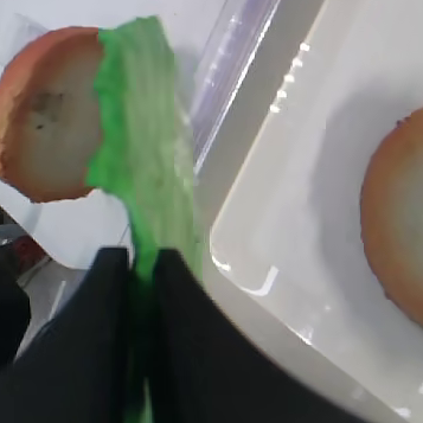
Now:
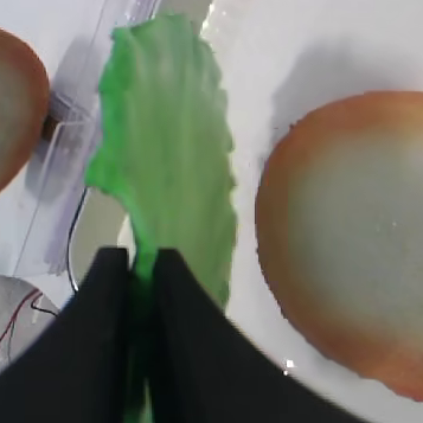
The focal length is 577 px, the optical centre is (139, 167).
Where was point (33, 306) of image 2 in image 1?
hidden
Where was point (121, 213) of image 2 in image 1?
[215, 208]
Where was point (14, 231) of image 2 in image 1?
[101, 226]
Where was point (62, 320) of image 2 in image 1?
on the gripper
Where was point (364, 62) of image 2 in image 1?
out of view
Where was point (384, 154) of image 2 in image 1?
out of view
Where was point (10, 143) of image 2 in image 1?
hidden
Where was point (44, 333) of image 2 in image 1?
on the gripper
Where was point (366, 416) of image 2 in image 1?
out of view
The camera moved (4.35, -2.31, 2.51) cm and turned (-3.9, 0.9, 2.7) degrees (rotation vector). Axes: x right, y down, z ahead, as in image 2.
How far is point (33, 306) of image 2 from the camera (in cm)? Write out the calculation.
Same point in image 1: hidden, so can't triangulate
Estimated depth ~ 160.5 cm
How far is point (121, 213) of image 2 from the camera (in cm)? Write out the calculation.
Same point in image 1: (215, 208)
Lens distortion: small
With the camera's turn undone = (215, 208) rotated by (3.9, -0.9, -2.7) degrees = (207, 165)
Shift in x = 207 - 121 = 86 px
Pixels from centre = 207 - 139 = 68 px
Depth = (focal length * move right - pixels from centre * move ahead) / shift = (577 * 4.35 - 68 * 2.51) / 86 = (2509.95 - 170.68) / 86 = 2339.27 / 86 = 27.2 cm
